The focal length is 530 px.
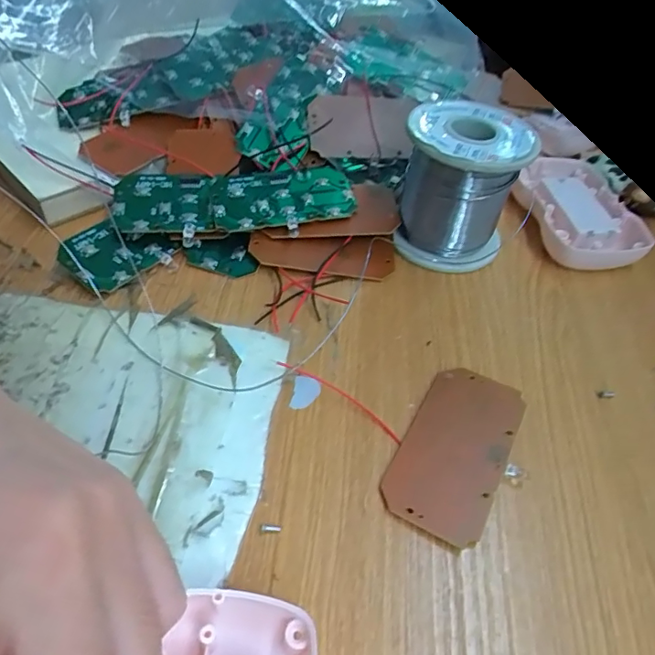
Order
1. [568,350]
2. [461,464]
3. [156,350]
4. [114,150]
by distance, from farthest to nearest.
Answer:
[114,150], [568,350], [156,350], [461,464]

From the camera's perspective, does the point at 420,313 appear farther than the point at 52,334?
Yes

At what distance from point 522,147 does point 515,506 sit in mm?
158

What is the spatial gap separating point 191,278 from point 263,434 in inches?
3.80

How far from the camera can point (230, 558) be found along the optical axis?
0.172m

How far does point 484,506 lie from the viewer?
188 millimetres

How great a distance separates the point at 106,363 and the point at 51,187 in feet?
0.373

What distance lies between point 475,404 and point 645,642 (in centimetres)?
9.4

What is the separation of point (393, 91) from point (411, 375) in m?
0.190

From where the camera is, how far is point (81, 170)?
273mm

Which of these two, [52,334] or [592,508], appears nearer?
[592,508]

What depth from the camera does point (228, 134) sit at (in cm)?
30.0

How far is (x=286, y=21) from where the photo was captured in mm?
329

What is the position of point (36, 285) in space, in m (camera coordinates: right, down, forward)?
(-0.137, -0.020, 0.247)

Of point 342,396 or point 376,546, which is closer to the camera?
point 376,546

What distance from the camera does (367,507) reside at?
18.8cm

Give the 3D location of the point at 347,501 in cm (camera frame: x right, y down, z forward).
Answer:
(0.7, 6.3, 19.0)

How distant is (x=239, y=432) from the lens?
0.668 feet

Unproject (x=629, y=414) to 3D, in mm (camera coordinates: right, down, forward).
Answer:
(129, 37, 225)

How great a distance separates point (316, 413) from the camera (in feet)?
0.696

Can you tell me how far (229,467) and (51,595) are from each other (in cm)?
9.2

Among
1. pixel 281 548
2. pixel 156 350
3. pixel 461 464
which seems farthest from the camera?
pixel 156 350

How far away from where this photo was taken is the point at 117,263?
0.822 ft
